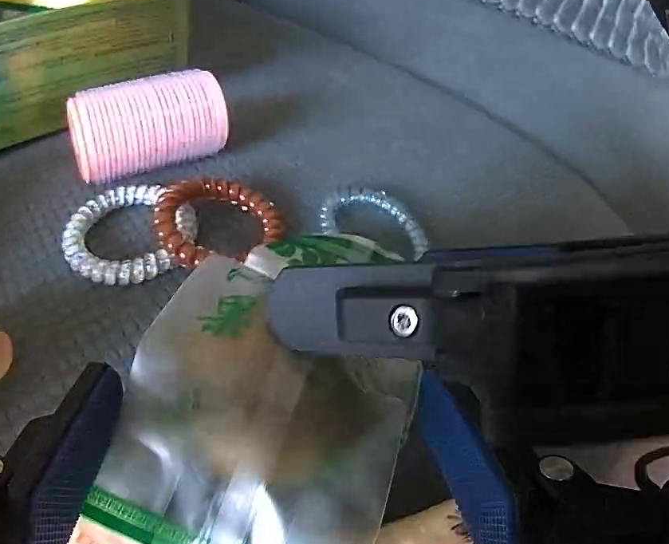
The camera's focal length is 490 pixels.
Give me the range from the camera to the surface at <466, 92>. Don't use digits.
forty centimetres

Seen from the camera, which is farther off, the surface at <454, 4> or the surface at <35, 335>?
the surface at <454, 4>

How long would a straight line from the surface at <129, 171> to the surface at <379, 228> be? Don't use digits.
eleven centimetres

Measure the straight-line distance from the surface at <466, 92> to the surface at <454, 4>. Don't use digits.
twenty-six centimetres

